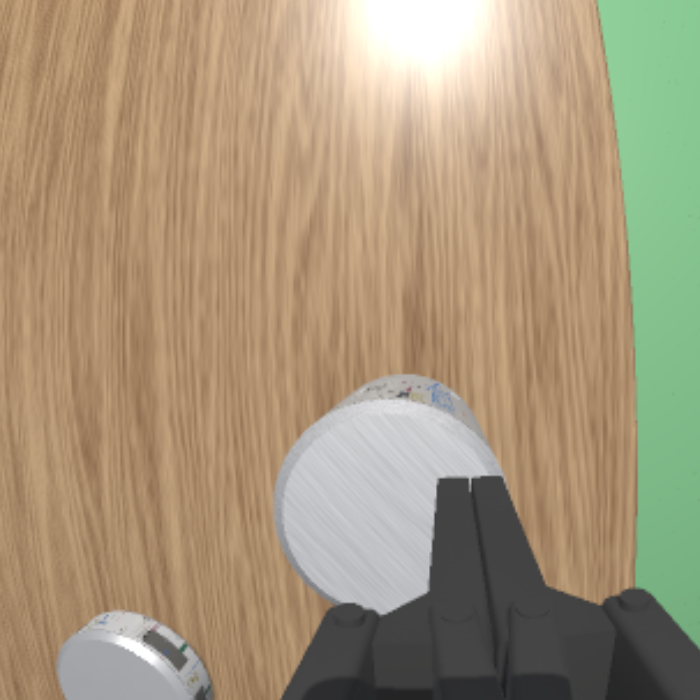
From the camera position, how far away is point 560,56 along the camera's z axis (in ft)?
0.891

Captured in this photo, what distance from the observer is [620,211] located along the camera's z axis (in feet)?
0.889

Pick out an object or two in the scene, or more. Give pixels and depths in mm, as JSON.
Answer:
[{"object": "can", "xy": [375, 488], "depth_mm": 180}]

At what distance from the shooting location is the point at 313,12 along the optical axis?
0.945 ft

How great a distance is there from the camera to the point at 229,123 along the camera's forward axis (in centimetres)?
29.6

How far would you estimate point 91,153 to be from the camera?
1.009 feet

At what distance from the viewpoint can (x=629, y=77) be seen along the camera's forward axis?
96.5cm

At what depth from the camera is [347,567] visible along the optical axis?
183 mm

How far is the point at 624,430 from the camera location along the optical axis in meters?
0.275
